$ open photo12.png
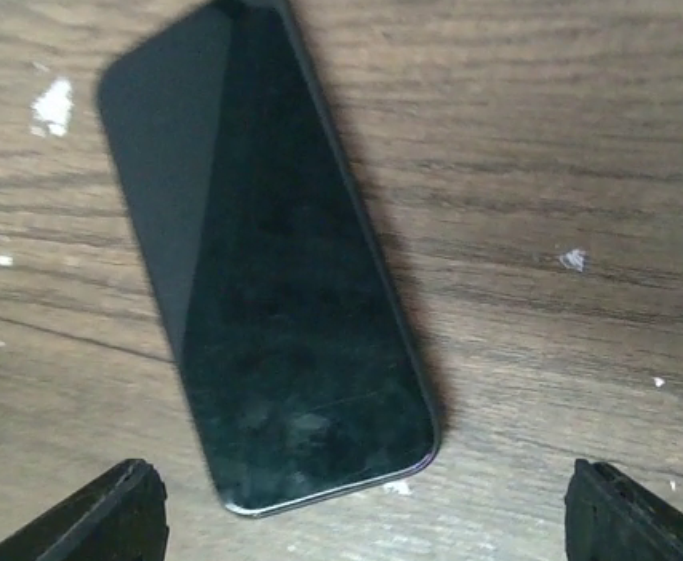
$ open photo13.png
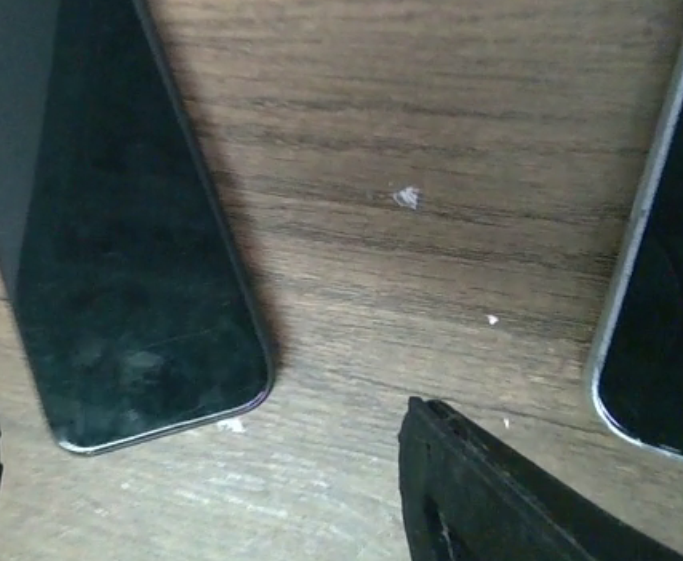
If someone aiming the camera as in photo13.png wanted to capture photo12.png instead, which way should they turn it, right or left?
left
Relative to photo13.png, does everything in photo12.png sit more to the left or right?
right
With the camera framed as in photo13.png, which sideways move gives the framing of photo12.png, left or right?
left
